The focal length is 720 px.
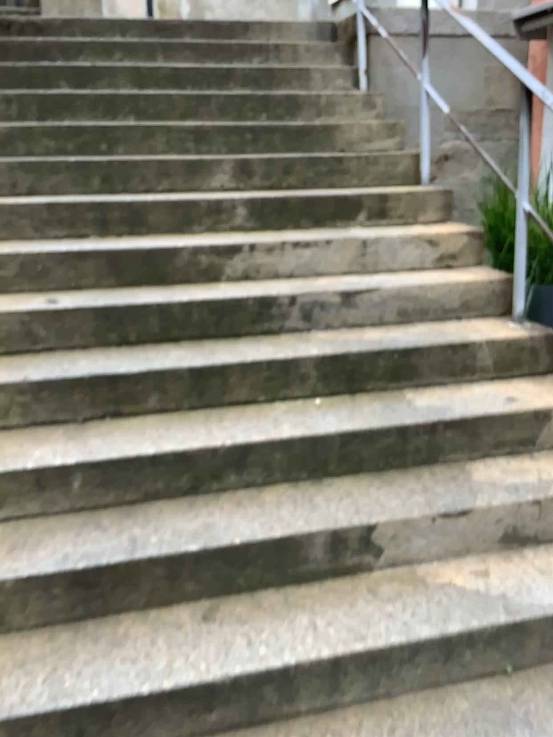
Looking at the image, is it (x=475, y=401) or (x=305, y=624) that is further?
(x=475, y=401)

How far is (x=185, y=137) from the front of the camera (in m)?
3.83

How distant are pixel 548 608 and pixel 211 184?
96.3 inches

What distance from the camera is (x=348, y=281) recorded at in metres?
3.11

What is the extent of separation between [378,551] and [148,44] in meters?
3.83

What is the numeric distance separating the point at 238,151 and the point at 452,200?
3.74 feet

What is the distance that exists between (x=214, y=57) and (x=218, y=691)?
3.94 metres

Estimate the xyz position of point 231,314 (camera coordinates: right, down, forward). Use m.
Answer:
(-0.18, -0.22, 2.88)

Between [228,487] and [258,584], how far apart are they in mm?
333

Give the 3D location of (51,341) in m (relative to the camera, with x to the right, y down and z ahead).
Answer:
(-0.82, -0.10, 2.62)

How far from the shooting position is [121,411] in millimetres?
2418

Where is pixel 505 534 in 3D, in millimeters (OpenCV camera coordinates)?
(710, 515, 2220)

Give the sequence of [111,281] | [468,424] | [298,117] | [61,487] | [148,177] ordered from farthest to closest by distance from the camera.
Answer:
1. [298,117]
2. [148,177]
3. [111,281]
4. [468,424]
5. [61,487]

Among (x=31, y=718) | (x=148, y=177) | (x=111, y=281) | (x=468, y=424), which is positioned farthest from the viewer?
(x=148, y=177)

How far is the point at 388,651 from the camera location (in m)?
1.86

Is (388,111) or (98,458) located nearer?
(98,458)

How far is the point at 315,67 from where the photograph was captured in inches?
180

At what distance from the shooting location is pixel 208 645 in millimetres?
1847

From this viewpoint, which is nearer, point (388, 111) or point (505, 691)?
point (505, 691)

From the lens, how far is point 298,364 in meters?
2.73

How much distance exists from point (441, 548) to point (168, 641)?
86 centimetres

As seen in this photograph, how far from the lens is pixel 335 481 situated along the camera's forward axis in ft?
7.51

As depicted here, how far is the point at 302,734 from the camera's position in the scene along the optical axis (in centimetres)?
177
